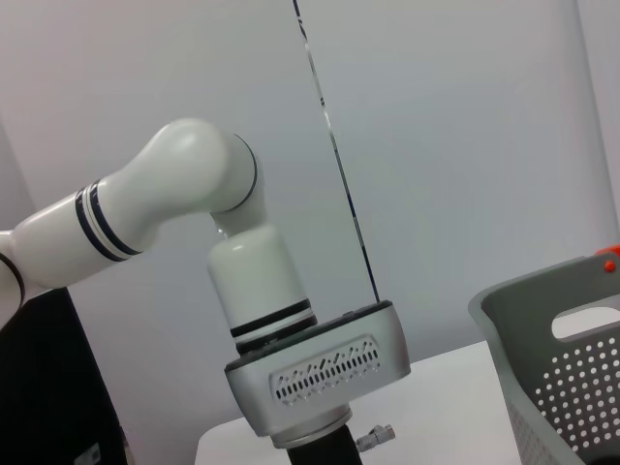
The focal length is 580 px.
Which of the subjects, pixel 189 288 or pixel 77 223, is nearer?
pixel 77 223

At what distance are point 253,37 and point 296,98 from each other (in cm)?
9.1

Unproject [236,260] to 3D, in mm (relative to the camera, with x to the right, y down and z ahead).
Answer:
(-55, 17, 408)

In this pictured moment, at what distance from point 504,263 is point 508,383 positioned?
1.557ft

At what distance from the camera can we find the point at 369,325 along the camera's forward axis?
1.248 feet

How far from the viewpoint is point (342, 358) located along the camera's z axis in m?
0.38

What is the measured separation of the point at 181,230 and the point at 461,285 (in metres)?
0.40

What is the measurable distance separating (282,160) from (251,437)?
36.1 cm

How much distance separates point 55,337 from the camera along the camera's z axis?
0.85 metres

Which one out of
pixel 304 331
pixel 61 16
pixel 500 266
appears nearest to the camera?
pixel 304 331

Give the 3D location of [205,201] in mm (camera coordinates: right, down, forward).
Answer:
(-75, -23, 403)

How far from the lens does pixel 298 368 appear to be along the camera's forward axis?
378mm

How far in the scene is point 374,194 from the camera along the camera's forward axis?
798 millimetres

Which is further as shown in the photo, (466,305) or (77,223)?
(466,305)

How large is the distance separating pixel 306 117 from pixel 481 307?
40.8cm

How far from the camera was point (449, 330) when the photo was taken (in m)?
0.86

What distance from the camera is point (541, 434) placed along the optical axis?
33.6cm

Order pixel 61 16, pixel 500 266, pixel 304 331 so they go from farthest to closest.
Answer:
1. pixel 500 266
2. pixel 61 16
3. pixel 304 331

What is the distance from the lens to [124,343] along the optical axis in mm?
803

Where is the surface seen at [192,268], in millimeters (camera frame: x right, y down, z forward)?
(-166, 44, 792)

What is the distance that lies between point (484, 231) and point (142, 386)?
521 mm

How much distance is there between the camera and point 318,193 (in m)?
0.79
